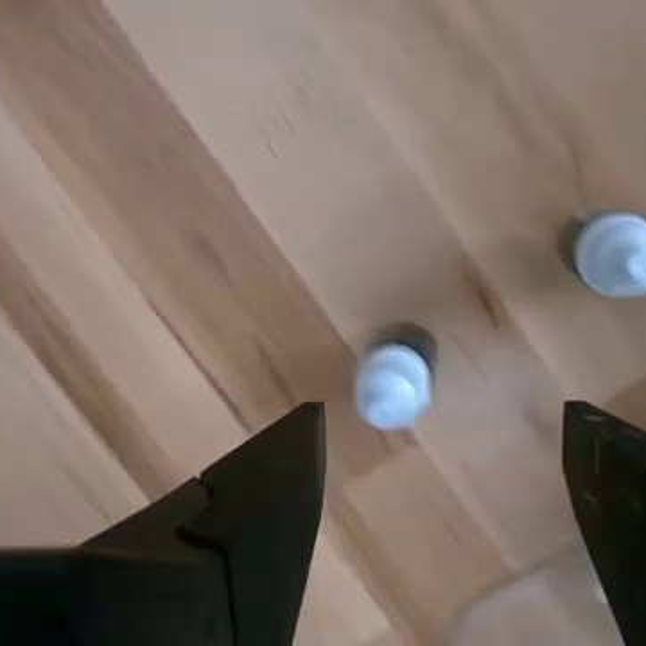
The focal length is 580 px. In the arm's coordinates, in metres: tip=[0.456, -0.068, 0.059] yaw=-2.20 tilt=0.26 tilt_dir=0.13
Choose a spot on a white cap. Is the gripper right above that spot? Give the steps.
White cap: at (392, 383)
Spot straight below the gripper: (469, 354)
Gap right in the image ≈ -0.016 m
Gap up in the image ≈ 0.001 m
Image right, in the arm's axes = (cos(yaw), sin(yaw)) = (cos(-2.20), sin(-2.20)) = (-0.589, -0.808)
Image up, in the arm's axes = (-sin(yaw), cos(yaw)) = (0.808, -0.589)
Move = gap right × image right + gap up × image up = -0.016 × (-0.589, -0.808) + 0.001 × (0.808, -0.589) = (0.010, 0.012) m
Goal = tip + move = (0.456, -0.068) + (0.010, 0.012) = (0.466, -0.056) m
Length of the move = √(0.010² + 0.012²) = 0.016 m
Lined up (within 0.02 m)? 0.016 < 0.02, so yes
